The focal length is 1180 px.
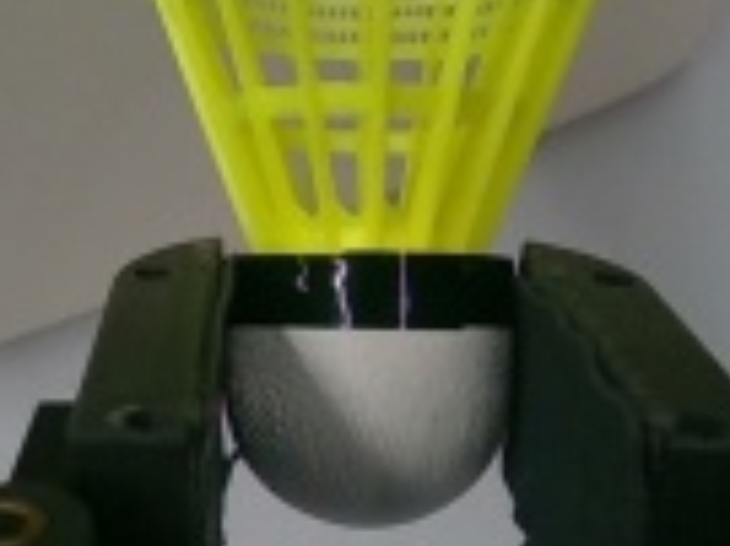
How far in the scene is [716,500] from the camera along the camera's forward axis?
0.242 feet

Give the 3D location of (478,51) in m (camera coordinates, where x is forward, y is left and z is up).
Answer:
(0.094, -0.009, 0.018)

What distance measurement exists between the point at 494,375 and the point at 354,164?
0.021 meters

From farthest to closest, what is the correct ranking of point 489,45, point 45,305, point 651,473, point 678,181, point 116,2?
1. point 678,181
2. point 45,305
3. point 116,2
4. point 489,45
5. point 651,473

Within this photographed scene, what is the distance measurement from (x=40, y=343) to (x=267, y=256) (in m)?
0.223

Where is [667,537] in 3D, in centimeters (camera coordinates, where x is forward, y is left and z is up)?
(7.5, -1.8, -1.6)

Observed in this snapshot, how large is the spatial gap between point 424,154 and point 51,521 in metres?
0.044

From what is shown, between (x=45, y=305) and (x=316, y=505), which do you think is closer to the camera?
(x=316, y=505)

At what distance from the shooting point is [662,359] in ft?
0.274

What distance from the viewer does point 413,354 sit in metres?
0.095

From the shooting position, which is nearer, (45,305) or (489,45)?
(489,45)

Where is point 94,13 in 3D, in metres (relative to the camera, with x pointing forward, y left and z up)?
(0.191, 0.045, 0.043)

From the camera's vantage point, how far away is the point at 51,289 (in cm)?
28.0

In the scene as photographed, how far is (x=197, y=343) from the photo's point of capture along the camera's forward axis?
8.5 cm

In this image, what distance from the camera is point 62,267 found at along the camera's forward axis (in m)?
0.270

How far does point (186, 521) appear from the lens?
2.89 inches

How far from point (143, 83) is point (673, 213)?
0.529 ft

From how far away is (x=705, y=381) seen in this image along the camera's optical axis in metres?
0.081

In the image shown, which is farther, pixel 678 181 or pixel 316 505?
pixel 678 181

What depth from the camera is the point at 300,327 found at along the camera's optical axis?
0.311 feet

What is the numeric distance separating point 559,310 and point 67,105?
142 mm

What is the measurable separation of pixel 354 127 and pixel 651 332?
2.8 centimetres

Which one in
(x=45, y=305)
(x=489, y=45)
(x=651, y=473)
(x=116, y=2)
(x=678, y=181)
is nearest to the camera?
(x=651, y=473)
